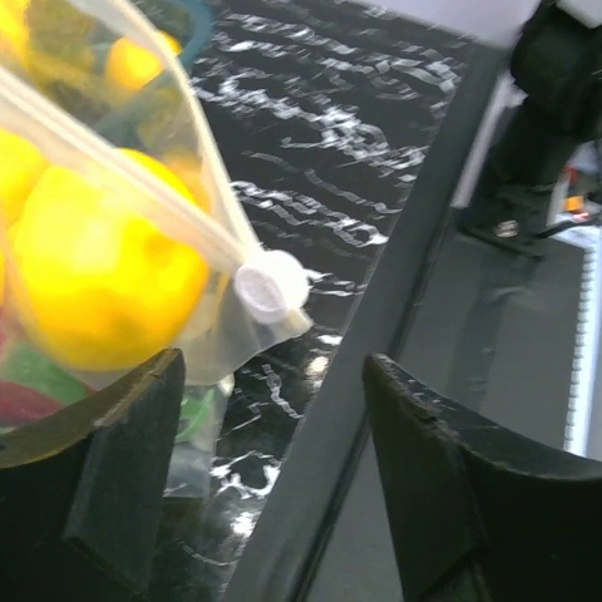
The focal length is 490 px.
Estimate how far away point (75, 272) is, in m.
0.151
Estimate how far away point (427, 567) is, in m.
0.094
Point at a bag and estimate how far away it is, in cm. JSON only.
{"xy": [65, 226], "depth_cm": 15.1}
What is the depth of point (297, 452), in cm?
29.8
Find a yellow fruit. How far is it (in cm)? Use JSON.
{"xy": [104, 291], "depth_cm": 15.3}
